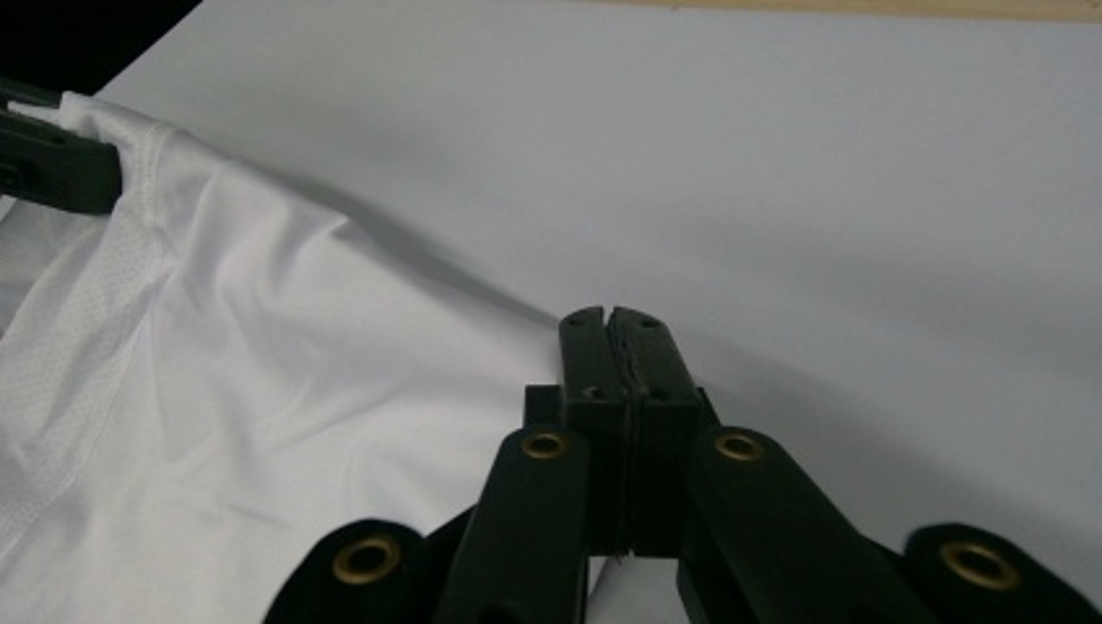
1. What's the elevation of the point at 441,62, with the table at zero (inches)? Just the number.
0.0
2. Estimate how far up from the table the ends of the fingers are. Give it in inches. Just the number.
1.1
